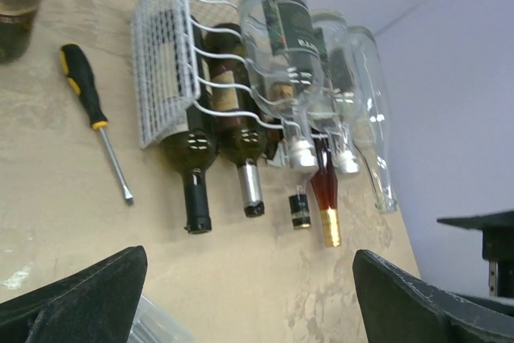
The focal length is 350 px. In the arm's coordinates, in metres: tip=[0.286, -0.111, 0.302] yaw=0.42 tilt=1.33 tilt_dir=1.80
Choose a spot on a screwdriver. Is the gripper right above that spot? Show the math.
Screwdriver: at (77, 69)
Spot straight below the gripper: (77, 310)
Gap right in the image ≈ -0.065 m
Gap up in the image ≈ 0.258 m
Image right, in the arm's axes = (cos(yaw), sin(yaw)) = (cos(0.42), sin(0.42)) = (0.913, 0.408)
Image up, in the arm's axes = (-sin(yaw), cos(yaw)) = (-0.408, 0.913)
Move = gap right × image right + gap up × image up = -0.065 × (0.913, 0.408) + 0.258 × (-0.408, 0.913) = (-0.165, 0.209) m
New position = tip + move = (0.286, -0.111) + (-0.165, 0.209) = (0.121, 0.098) m
Distance to move = √((-0.165)² + 0.209²) = 0.266 m
Lined up (within 0.02 m)? 0.266 ≥ 0.02, so no
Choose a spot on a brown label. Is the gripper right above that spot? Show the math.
Brown label: at (225, 97)
Spot straight below the gripper: (77, 310)
Gap right in the image ≈ 0.094 m
Gap up in the image ≈ 0.257 m
Image right, in the arm's axes = (cos(yaw), sin(yaw)) = (cos(0.42), sin(0.42)) = (0.913, 0.408)
Image up, in the arm's axes = (-sin(yaw), cos(yaw)) = (-0.408, 0.913)
Move = gap right × image right + gap up × image up = 0.094 × (0.913, 0.408) + 0.257 × (-0.408, 0.913) = (-0.019, 0.273) m
New position = tip + move = (0.286, -0.111) + (-0.019, 0.273) = (0.267, 0.162) m
Distance to move = √((-0.019)² + 0.273²) = 0.274 m
Lined up (within 0.02 m)? 0.274 ≥ 0.02, so no
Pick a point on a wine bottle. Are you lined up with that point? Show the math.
Wine bottle: at (187, 141)
Spot straight below the gripper: (77, 310)
Gap right in the image ≈ 0.063 m
Gap up in the image ≈ 0.193 m
Image right, in the arm's axes = (cos(yaw), sin(yaw)) = (cos(0.42), sin(0.42)) = (0.913, 0.408)
Image up, in the arm's axes = (-sin(yaw), cos(yaw)) = (-0.408, 0.913)
Move = gap right × image right + gap up × image up = 0.063 × (0.913, 0.408) + 0.193 × (-0.408, 0.913) = (-0.021, 0.202) m
New position = tip + move = (0.286, -0.111) + (-0.021, 0.202) = (0.265, 0.091) m
Distance to move = √((-0.021)² + 0.202²) = 0.203 m
Lined up (within 0.02 m)? 0.203 ≥ 0.02, so no
